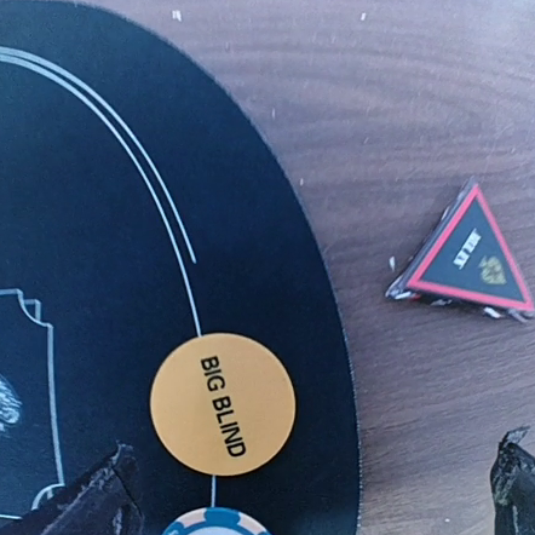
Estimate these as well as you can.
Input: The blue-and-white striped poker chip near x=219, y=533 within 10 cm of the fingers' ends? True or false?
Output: true
